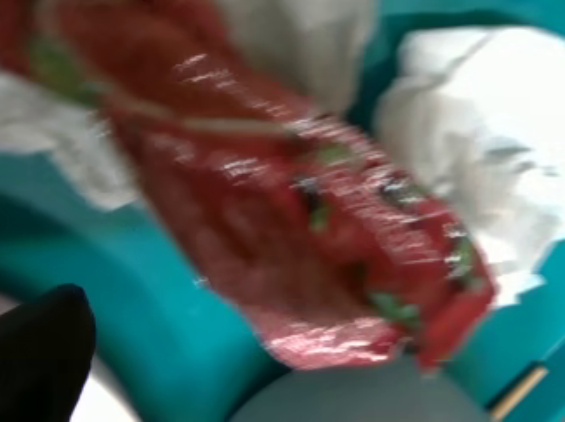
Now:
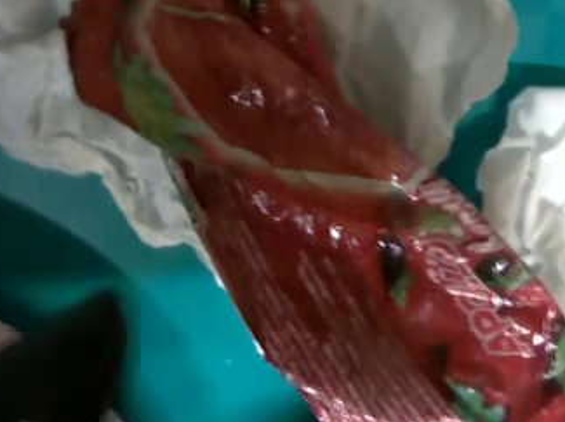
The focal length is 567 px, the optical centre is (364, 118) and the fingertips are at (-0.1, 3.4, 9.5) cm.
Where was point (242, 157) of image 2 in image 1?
[150, 111]
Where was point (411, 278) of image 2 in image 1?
[327, 208]
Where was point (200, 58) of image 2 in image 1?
[103, 35]
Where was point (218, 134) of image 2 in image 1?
[126, 93]
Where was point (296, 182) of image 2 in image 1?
[203, 130]
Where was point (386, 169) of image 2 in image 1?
[283, 111]
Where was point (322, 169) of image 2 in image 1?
[224, 116]
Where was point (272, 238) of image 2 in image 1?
[199, 186]
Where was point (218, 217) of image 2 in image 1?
[153, 173]
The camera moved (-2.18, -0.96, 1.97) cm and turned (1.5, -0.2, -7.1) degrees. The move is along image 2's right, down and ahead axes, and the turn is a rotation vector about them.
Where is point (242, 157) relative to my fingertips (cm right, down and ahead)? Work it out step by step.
In image 1: (150, 111)
Lens distortion: small
Without the rotation = (150, 111) rotated by (-1.5, 0.2, 7.1) degrees = (154, 100)
Disparity in x = 154 - 242 = -88 px
Pixels from centre = 154 - 364 = -210 px
Depth = (focal length × move right - pixels from centre × move ahead) / disparity = (567 × (-2.18) - (-210) × 1.97) / (-88) = (-1236.06 - (-413.7)) / (-88) = -822.36 / (-88) = 9.3 cm
Right of the camera = (x - centre x) × depth / focal length = (242 - 364) × 9.3 / 567 = -2.0 cm
Down from the camera = (y - centre y) × depth / focal length = (157 - 118) × 9.3 / 567 = 0.6 cm
Offset = (right, down, depth) - fingertips = (-2.0, 0.6, 9.3) - (-0.1, 3.4, 9.5) = (-1.9, -2.8, -0.2) cm
Between the fingers? no
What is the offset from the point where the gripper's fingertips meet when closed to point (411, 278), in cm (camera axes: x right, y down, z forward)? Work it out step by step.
In image 1: (327, 208)
Lens distortion: small
Without the rotation = (327, 208) rotated by (-1.5, 0.2, 7.1) degrees = (317, 218)
Disparity in x = 317 - 411 = -94 px
Pixels from centre = 317 - 364 = -47 px
Depth = (focal length × move right - pixels from centre × move ahead) / disparity = (567 × (-2.18) - (-47) × 1.97) / (-94) = (-1236.06 - (-92.59)) / (-94) = -1143.47 / (-94) = 12.2 cm
Right of the camera = (x - centre x) × depth / focal length = (411 - 364) × 12.2 / 567 = 1.0 cm
Down from the camera = (y - centre y) × depth / focal length = (278 - 118) × 12.2 / 567 = 3.4 cm
Offset = (right, down, depth) - fingertips = (1.0, 3.4, 12.2) - (-0.1, 3.4, 9.5) = (1.1, 0.0, 2.7) cm
Between the fingers? no
